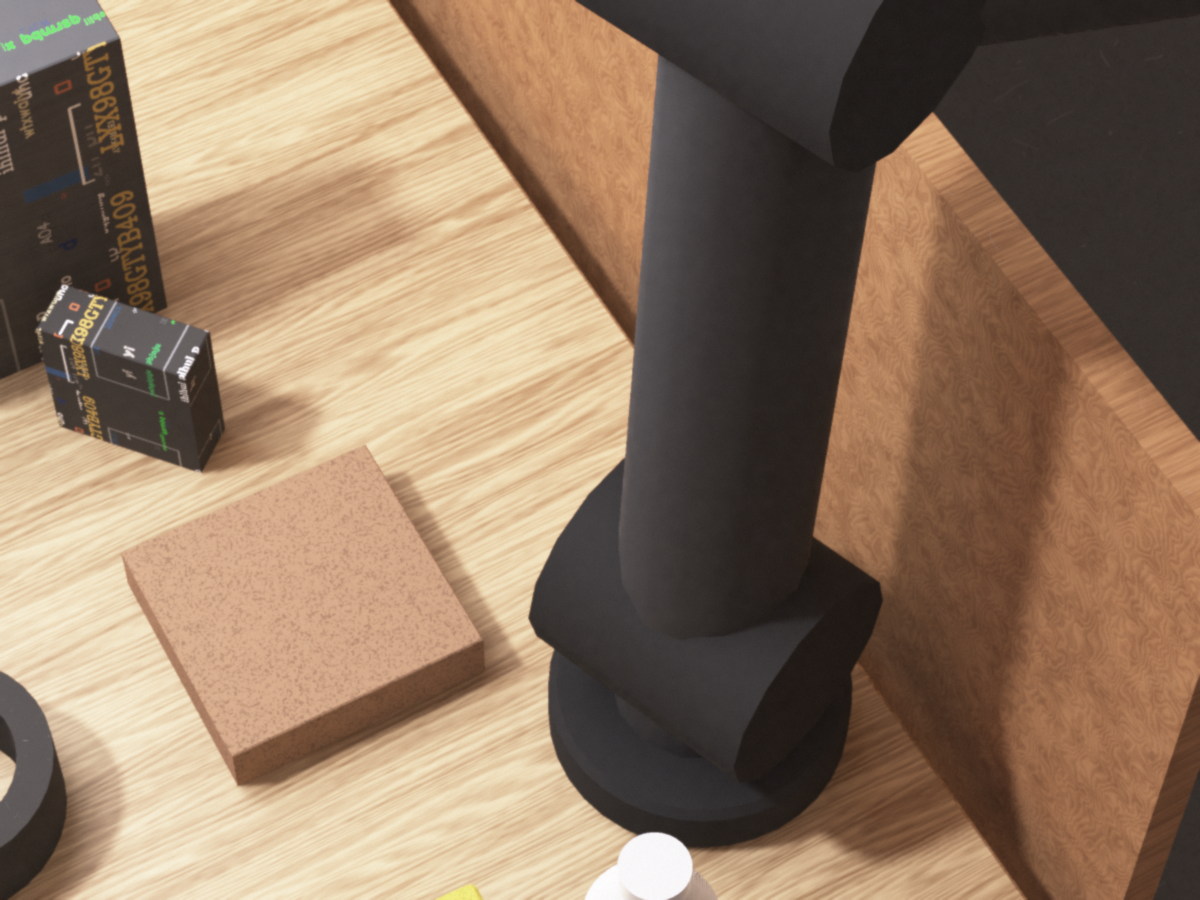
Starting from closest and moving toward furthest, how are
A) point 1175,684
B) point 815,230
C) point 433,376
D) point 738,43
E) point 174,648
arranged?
point 738,43 < point 815,230 < point 1175,684 < point 174,648 < point 433,376

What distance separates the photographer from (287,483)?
5.176 ft

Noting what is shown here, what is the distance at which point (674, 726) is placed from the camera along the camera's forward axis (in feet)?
4.703

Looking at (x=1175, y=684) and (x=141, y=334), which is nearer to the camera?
(x=1175, y=684)

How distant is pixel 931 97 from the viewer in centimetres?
113.7

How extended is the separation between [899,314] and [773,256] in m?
0.222

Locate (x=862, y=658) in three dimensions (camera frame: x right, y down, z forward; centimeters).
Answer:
(13.1, 10.4, 163.2)

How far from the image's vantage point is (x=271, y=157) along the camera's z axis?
1.725 meters

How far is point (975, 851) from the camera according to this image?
150.8 cm

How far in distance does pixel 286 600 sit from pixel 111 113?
0.797ft

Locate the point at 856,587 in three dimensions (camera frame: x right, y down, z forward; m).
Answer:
(0.111, 0.060, 1.416)

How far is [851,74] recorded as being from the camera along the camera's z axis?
1.062 meters

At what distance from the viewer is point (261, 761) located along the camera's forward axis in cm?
151.5

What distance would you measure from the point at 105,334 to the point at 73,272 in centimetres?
6.5

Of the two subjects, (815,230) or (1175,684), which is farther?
(1175,684)

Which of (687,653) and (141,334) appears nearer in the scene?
(687,653)

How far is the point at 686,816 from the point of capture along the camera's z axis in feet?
4.858

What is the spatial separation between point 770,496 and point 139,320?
38.5cm

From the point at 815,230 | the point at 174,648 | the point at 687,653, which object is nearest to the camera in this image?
the point at 815,230

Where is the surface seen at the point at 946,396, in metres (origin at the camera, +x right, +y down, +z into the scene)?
(0.148, -0.023, 1.393)

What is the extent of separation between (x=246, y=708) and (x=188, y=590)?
7.0 cm

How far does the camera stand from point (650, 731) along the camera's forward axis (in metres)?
1.487

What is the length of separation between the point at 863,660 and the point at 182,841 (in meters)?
0.356
